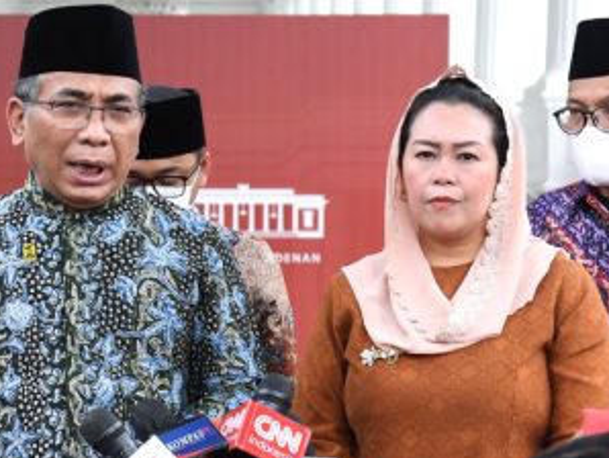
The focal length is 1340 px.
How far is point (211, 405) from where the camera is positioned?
6.05 feet

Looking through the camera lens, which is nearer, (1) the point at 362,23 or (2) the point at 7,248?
(2) the point at 7,248

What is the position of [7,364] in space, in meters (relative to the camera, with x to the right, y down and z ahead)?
(-0.40, 0.18, 1.79)

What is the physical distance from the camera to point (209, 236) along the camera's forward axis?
1.96 m

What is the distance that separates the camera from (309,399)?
6.88ft

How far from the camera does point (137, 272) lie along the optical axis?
1.85 m

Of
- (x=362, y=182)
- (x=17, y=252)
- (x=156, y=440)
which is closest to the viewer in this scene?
(x=156, y=440)

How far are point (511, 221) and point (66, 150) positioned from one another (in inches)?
26.4

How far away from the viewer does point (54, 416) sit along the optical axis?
1.78 metres

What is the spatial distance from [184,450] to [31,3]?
81.5 ft

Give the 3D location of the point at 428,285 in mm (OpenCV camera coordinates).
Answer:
(184, 85, 2033)

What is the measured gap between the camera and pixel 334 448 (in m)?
2.06

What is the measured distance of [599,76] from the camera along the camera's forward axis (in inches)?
95.2

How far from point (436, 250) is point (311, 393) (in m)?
0.29

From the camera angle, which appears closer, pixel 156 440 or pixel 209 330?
pixel 156 440

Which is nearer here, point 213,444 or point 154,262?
point 213,444

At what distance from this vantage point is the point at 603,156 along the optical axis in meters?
2.33

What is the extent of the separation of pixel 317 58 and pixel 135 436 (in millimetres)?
4640

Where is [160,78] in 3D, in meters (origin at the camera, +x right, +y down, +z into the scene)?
(-0.66, -0.68, 6.10)

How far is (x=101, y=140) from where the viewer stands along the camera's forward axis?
6.07 feet

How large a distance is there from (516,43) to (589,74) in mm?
7617

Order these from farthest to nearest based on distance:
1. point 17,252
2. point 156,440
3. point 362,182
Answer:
point 362,182 → point 17,252 → point 156,440

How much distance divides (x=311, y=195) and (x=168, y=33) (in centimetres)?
98
